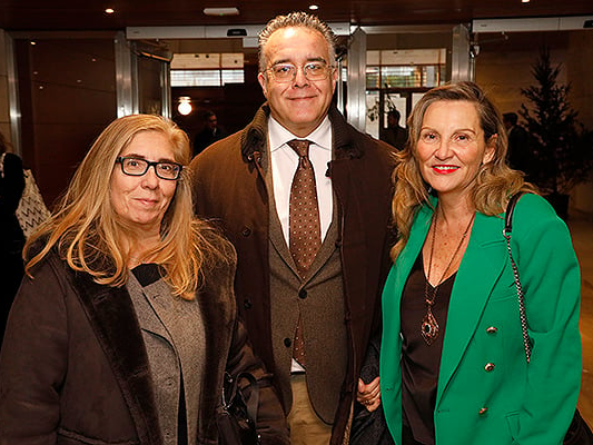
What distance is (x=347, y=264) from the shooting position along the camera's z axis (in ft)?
7.28

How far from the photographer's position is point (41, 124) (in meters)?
8.28

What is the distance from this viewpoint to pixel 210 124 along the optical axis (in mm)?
8503

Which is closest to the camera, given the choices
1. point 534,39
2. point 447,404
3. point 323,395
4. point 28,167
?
point 447,404

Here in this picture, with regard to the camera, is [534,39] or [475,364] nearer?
[475,364]

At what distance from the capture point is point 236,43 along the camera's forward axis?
822cm

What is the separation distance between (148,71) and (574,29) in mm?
5347

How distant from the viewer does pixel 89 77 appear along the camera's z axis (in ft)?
27.2

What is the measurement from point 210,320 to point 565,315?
3.17 feet

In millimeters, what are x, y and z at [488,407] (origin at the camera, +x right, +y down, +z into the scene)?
(555, 534, 1867)

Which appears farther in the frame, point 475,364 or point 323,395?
point 323,395

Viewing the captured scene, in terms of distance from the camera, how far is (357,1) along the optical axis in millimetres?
6483

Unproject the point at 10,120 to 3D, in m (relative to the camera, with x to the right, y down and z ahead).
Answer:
(-3.55, -1.27, 8.02)

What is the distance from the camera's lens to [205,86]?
28.1 ft

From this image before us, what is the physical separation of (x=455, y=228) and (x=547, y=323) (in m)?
0.41

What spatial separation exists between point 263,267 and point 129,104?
6682 mm

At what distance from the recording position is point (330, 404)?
2.29 m

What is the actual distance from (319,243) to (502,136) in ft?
2.34

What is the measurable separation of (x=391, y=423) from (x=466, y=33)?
6935 mm

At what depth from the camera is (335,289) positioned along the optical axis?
88.8 inches

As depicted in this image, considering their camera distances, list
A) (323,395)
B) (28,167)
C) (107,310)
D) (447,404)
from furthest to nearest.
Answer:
(28,167), (323,395), (447,404), (107,310)

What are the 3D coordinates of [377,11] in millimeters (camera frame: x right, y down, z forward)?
(892, -2316, 7102)

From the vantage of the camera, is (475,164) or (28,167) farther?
(28,167)
